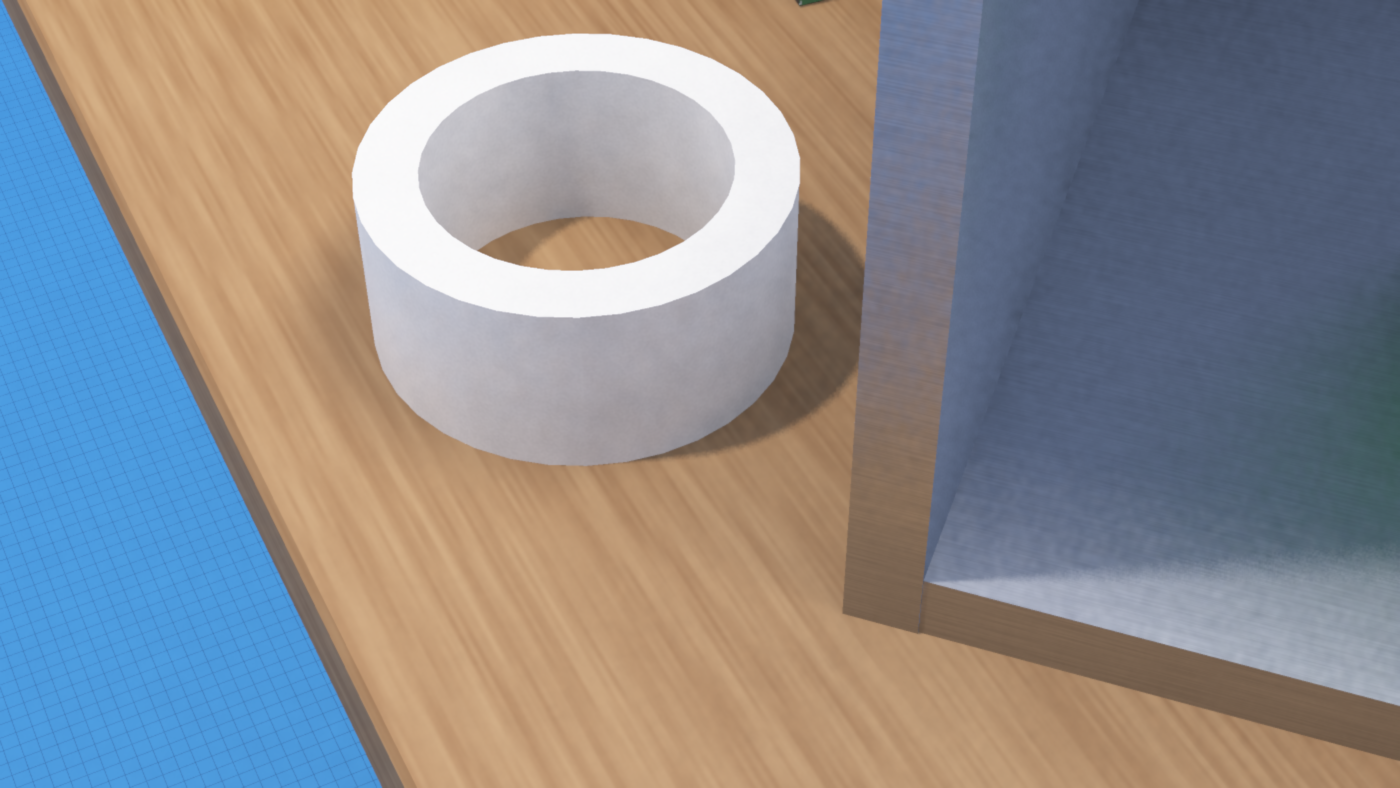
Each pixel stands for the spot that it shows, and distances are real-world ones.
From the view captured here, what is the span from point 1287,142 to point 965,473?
0.152 meters

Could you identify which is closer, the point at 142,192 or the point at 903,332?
the point at 903,332

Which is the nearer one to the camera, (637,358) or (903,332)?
(903,332)

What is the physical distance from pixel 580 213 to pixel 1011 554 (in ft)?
0.552

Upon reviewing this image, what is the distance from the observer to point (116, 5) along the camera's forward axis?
2.179ft

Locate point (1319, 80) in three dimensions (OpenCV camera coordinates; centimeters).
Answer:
(16.9, -8.5, 60.7)

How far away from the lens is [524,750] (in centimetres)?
47.1

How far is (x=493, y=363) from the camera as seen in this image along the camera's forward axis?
1.674ft

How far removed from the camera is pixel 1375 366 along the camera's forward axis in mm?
528

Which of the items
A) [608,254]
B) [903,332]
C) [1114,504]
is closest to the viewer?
[903,332]

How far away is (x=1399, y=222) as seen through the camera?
1.854 feet

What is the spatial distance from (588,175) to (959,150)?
20.2 centimetres

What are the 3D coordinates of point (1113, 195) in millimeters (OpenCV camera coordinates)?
(106, -51, 573)

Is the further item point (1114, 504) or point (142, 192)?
point (142, 192)

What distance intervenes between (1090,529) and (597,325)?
11.8cm

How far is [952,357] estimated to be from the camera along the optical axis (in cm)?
44.2

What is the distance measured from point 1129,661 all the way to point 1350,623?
47 millimetres

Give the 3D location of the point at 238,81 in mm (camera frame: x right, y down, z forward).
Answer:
(-132, -89, 637)

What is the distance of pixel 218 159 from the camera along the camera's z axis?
2.009ft

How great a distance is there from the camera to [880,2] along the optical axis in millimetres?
664

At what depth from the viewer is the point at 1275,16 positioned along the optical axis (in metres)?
0.629

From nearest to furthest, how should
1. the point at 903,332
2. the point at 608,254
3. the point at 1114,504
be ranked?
the point at 903,332, the point at 1114,504, the point at 608,254

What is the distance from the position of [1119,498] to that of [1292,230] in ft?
0.352
